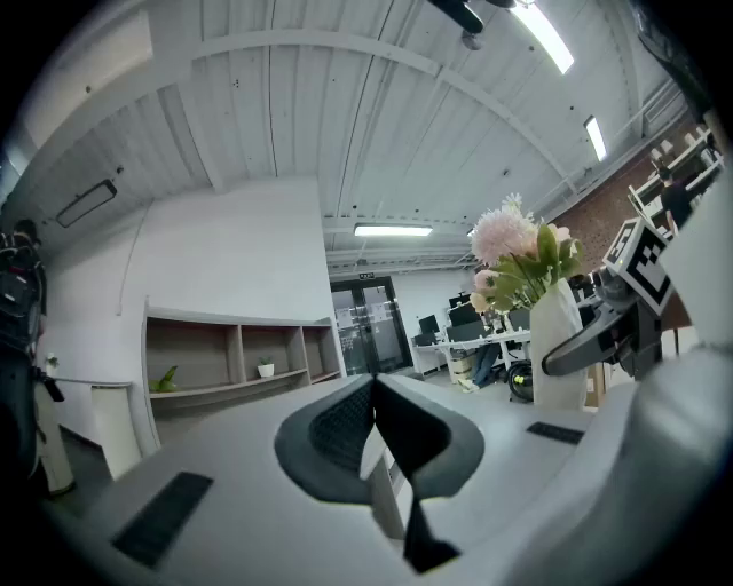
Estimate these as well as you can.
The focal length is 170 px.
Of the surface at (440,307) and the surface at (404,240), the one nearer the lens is the surface at (404,240).
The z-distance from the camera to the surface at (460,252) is 4.04 meters.
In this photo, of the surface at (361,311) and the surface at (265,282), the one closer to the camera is the surface at (265,282).
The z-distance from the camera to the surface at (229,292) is 1.02 meters.
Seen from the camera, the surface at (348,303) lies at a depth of 4.02 meters.
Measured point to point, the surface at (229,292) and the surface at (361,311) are 3.14 meters apart.
